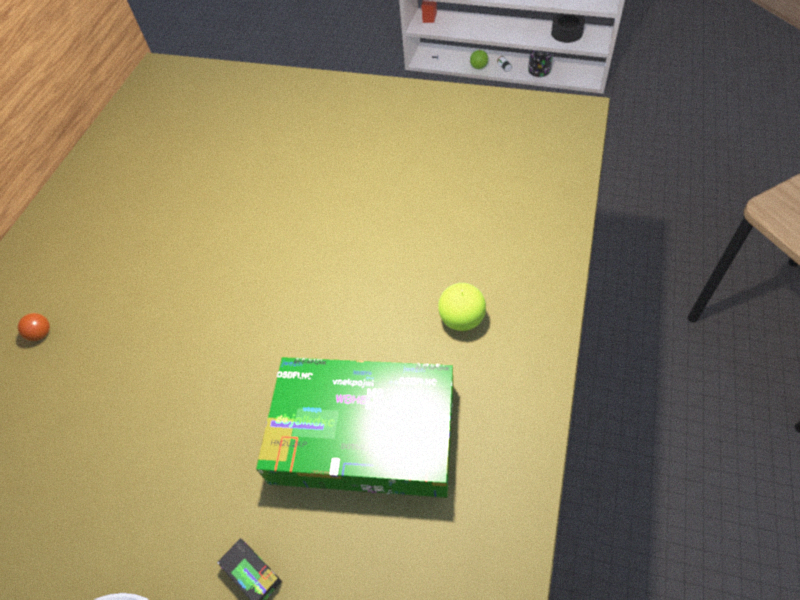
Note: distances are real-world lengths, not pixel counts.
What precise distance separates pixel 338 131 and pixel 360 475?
27.24 inches

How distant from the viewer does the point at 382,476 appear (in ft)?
2.420

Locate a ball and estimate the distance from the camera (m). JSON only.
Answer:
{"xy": [33, 327], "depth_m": 0.934}

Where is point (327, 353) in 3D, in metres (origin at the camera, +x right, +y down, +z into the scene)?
(-0.106, 0.079, 0.909)

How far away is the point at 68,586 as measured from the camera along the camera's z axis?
756 mm

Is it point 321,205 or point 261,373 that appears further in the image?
point 321,205

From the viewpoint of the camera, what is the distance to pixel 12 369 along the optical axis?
36.93 inches

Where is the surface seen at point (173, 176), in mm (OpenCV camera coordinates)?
(-419, -229, 1146)

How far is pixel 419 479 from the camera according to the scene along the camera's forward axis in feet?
2.402

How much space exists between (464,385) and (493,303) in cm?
14.4

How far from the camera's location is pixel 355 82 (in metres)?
1.258

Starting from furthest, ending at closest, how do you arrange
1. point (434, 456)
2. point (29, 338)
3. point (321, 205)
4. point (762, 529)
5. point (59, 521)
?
1. point (762, 529)
2. point (321, 205)
3. point (29, 338)
4. point (59, 521)
5. point (434, 456)

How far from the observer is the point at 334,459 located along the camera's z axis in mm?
754

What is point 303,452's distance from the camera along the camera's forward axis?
0.762 meters

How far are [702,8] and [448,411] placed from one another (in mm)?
2534

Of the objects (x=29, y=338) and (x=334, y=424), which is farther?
(x=29, y=338)

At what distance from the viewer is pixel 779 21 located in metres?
2.474

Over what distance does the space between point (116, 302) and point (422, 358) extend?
1.654 feet
